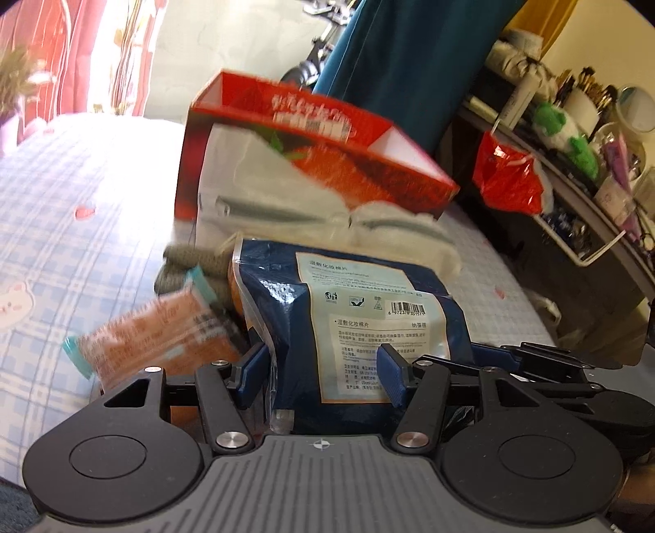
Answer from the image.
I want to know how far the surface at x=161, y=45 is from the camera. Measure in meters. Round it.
1.25 m
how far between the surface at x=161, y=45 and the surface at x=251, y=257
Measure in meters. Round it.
1.97 m
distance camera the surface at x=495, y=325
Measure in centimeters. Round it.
39 cm
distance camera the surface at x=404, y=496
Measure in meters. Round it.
0.04 m
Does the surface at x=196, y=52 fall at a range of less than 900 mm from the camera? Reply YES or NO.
NO
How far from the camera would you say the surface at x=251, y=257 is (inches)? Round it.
7 in
